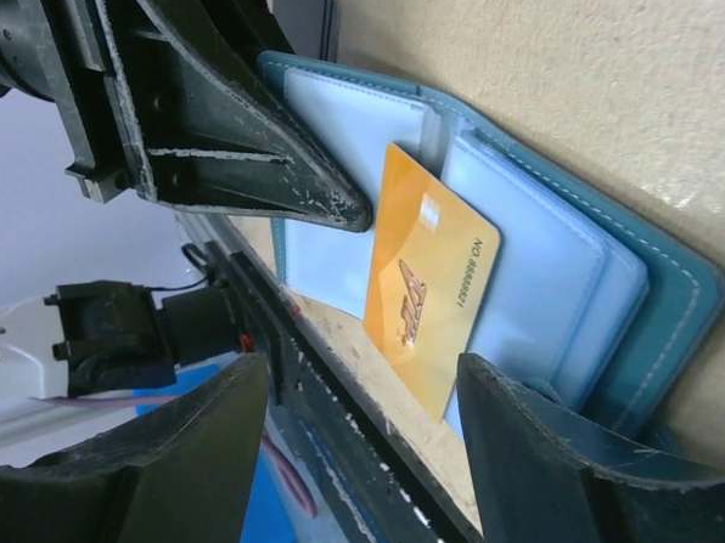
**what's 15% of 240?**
36

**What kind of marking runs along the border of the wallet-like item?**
A line of light stitching

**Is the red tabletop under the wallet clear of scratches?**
The tabletop is beige, not red.

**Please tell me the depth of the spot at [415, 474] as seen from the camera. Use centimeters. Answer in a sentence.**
It's 25.6 cm away.

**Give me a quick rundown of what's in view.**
An open teal and light blue wallet-like holder lies on a speckled beige surface, with an orange-gold card sitting partly in it. A black robot gripper reaches in from the upper left, and dark gripper fingers show along the bottom edge. Off the table's edge there's more robot hardware, some cables and something bright blue.

